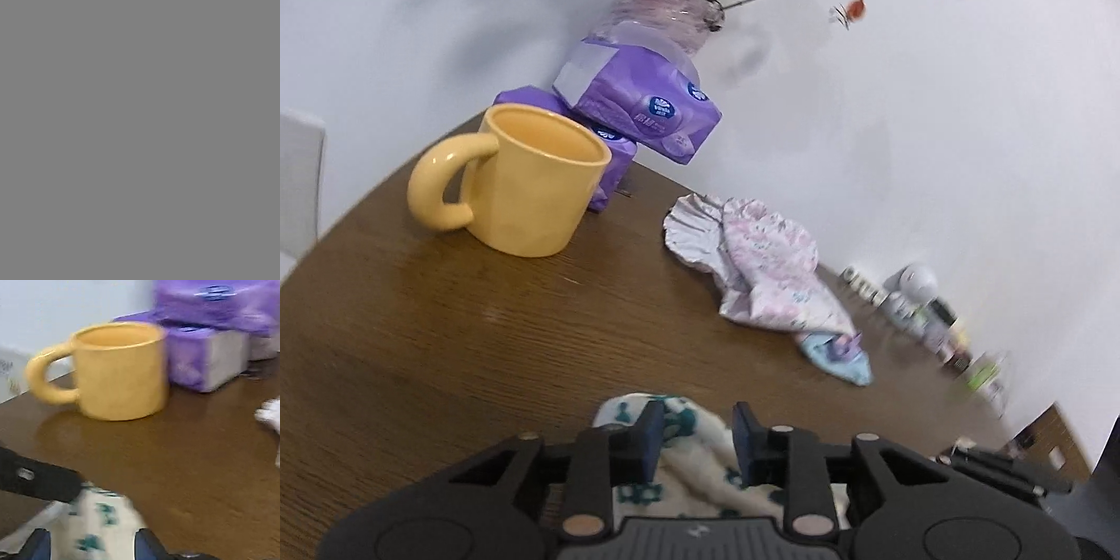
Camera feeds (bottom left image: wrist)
**I'm curious how wide the yellow mug seen at (120, 373) is. Answer in cm. Roughly is fine. Reply in plain English.**
The span of the yellow mug seen at (120, 373) from edge to edge is 14cm.

**distance camera the yellow mug seen at (120, 373)
Answer in cm. Roughly is fine. Reply in plain English.**
The depth at the yellow mug seen at (120, 373) is 36cm.

